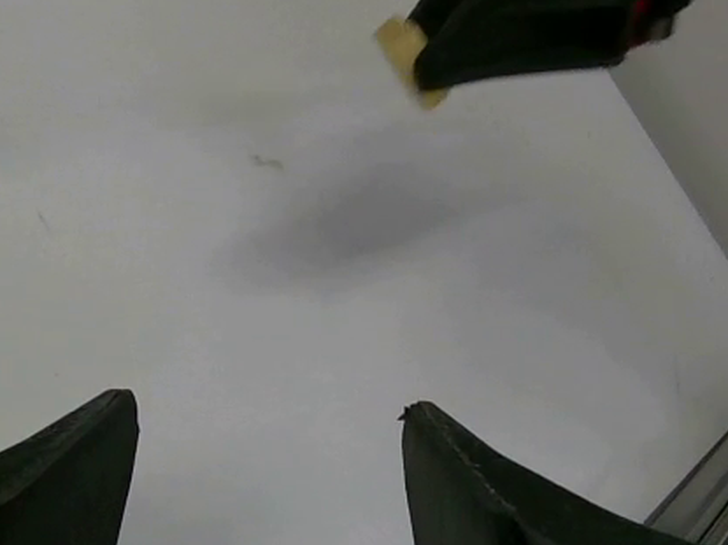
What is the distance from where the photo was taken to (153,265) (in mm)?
423

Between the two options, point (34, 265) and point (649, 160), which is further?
point (649, 160)

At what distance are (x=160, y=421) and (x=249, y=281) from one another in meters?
0.118

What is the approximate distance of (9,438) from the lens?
0.330 meters

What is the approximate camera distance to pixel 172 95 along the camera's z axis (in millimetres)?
494

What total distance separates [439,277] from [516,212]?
13.9 cm

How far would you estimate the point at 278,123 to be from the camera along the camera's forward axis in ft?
1.773

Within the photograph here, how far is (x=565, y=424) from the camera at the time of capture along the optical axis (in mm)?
571

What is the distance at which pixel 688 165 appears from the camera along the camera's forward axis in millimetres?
908

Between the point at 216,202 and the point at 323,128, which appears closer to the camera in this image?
the point at 216,202

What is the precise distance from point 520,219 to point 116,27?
15.09 inches

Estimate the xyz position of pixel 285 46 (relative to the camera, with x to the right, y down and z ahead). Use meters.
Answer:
(-0.067, -0.186, 0.584)

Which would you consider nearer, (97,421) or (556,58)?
(97,421)

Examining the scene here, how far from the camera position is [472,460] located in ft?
0.341

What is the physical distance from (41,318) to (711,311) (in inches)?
27.34

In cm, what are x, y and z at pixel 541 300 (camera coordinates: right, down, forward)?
(15.4, 2.6, 62.4)

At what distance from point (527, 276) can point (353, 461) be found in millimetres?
268

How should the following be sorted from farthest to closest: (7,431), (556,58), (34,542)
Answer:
1. (7,431)
2. (556,58)
3. (34,542)

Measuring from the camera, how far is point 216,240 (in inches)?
18.05

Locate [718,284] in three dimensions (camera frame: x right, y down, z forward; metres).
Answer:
(0.397, 0.016, 0.818)

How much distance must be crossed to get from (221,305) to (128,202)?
0.089 metres

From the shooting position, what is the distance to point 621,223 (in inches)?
29.87

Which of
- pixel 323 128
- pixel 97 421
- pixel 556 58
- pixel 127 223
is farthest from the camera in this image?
pixel 323 128
